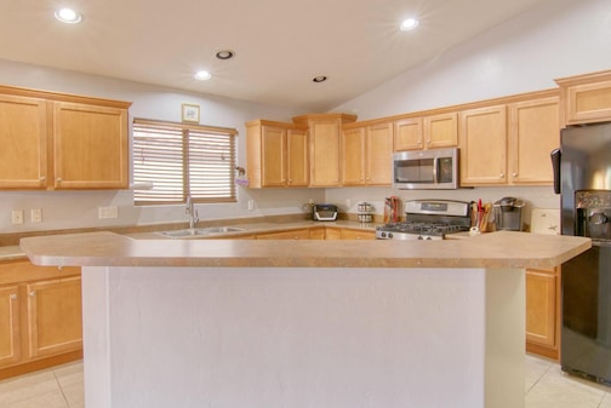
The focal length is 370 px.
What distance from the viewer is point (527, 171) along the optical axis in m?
3.20

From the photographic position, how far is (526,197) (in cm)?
346

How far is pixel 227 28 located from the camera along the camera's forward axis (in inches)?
115

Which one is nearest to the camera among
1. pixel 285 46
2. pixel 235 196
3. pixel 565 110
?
pixel 565 110

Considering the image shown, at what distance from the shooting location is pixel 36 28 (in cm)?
261

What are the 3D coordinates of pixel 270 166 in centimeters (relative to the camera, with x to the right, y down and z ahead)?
(-42, -47, 446)

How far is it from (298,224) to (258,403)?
305 cm

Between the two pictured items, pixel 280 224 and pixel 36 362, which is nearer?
pixel 36 362

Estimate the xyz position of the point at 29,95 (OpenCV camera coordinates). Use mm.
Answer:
(-2174, -865, 2849)

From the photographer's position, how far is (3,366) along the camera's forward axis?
2.70 meters

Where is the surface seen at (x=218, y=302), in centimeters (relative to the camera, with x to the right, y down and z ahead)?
(-37, 41, 157)

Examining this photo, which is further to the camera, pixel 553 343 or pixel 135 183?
pixel 135 183

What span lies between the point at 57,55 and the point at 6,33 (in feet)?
1.27

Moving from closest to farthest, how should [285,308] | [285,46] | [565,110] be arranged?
[285,308] → [565,110] → [285,46]

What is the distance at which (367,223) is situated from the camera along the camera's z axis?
4.62m

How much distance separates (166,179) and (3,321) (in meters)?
1.85

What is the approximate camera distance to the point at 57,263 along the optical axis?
1.38 metres

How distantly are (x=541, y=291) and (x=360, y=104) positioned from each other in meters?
2.97

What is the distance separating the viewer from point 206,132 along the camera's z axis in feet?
14.0

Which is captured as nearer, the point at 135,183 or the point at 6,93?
the point at 6,93

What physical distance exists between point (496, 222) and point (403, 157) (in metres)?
1.15

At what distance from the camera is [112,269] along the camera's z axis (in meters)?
1.59

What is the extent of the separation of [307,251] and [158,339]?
2.55 ft
